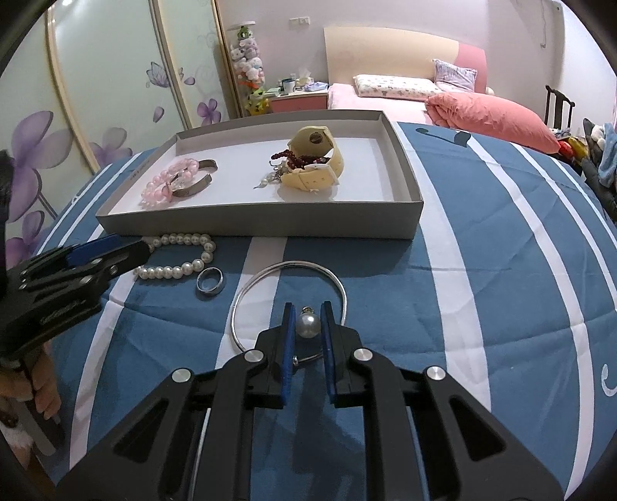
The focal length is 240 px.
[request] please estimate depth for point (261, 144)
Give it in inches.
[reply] Estimated at 11.7in.
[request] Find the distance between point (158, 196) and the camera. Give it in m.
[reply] Approximately 0.227m.
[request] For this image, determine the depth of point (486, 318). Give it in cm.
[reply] 11.6cm from the camera.
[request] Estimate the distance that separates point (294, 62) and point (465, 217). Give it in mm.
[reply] Best guess: 2162mm.
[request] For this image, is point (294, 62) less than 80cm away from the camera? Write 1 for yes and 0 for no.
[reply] 0
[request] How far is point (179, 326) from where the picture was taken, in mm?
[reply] Close to 138mm.
